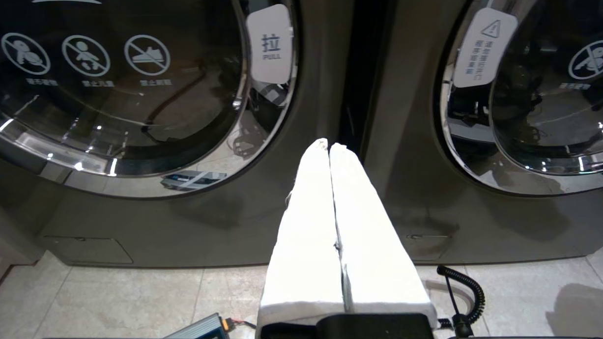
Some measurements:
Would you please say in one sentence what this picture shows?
The picture shows a gripper with two white fingers in front of two dark machines with round doors, which look like front-loading washers or dryers.
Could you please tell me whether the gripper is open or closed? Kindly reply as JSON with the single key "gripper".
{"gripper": "closed"}
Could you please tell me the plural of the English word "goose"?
Geese
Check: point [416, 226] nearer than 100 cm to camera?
Yes
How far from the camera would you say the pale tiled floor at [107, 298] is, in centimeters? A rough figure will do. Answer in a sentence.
Seen from the camera, the pale tiled floor at [107, 298] lies at a depth of 73 cm.
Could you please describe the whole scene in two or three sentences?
Two dark grey machines with large round, glossy doors stand side by side on a pale tiled floor. The doors carry light-coloured labels and warning symbols, and the one on the left has a label reading "PULL". In the foreground are a gripper's two white fingers, with a coiled black cable to their right.
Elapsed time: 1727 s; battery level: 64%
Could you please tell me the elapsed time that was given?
The elapsed time given is 1727 s.
